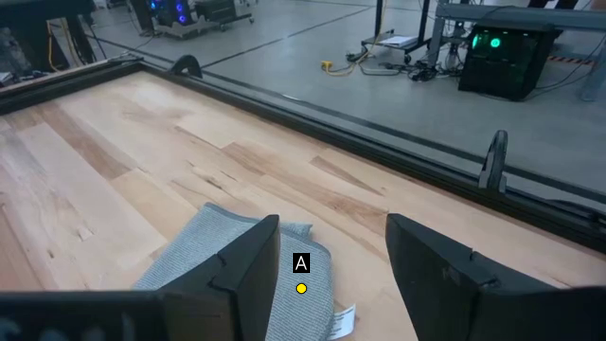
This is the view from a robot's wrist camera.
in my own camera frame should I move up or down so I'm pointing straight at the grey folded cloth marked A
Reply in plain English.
Needs to go down.
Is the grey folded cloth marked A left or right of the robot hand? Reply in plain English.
It's left for the grey folded cloth marked A.
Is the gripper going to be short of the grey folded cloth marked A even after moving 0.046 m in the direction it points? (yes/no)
yes
